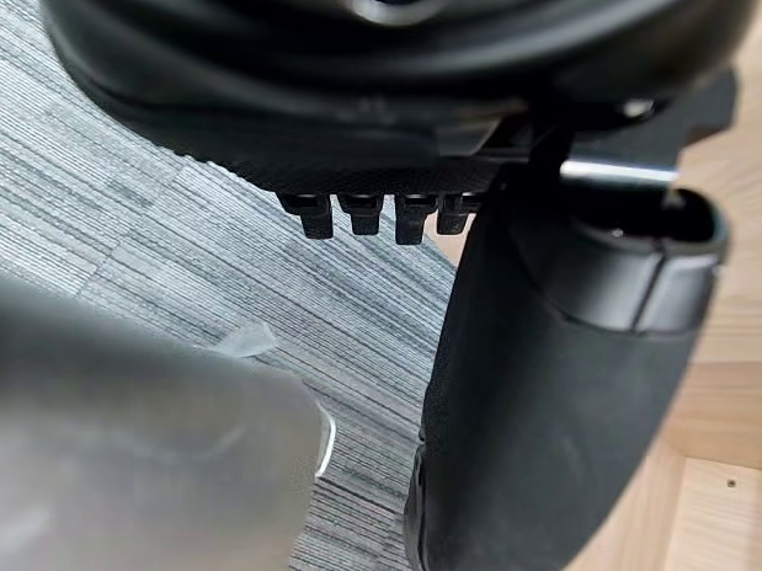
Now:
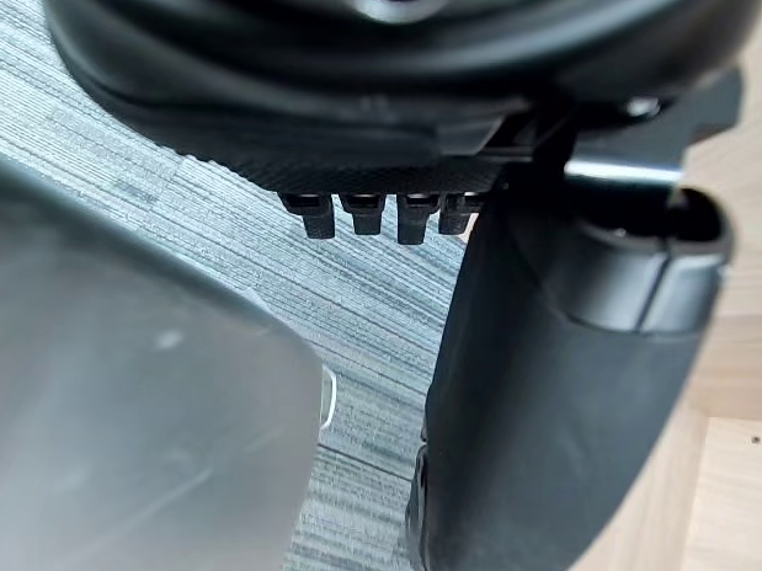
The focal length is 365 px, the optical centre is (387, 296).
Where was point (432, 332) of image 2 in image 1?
[422, 358]
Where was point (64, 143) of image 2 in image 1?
[61, 139]
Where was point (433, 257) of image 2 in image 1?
[427, 282]
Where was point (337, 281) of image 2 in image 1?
[330, 299]
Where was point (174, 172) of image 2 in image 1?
[172, 179]
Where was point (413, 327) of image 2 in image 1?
[403, 352]
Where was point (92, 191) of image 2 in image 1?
[85, 190]
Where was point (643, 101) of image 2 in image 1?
on the gripper
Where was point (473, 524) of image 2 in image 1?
on the gripper
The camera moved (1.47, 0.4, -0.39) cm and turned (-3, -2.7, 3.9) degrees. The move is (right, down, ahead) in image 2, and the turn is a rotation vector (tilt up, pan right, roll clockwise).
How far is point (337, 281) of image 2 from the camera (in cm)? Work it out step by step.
Same point in image 1: (330, 299)
Lens distortion: small
With the camera's turn undone = (330, 299) rotated by (3, 2.7, -3.9) degrees = (347, 283)
Shift in x = 347 − 337 = 10 px
Pixels from centre = 347 − 387 = -40 px
Depth = (focal length × move right − pixels from centre × move ahead) ÷ shift = (365 × 1.47 − (-40) × (-0.39)) ÷ 10 = (536.55 − 15.6) ÷ 10 = 520.95 ÷ 10 = 52.1 cm
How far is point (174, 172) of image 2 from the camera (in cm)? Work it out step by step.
Same point in image 1: (172, 179)
Lens distortion: small
With the camera's turn undone = (172, 179) rotated by (3, 2.7, -3.9) degrees = (183, 175)
Shift in x = 183 − 174 = 9 px, too small to triangulate
Estimated depth ≈ 46.9 cm
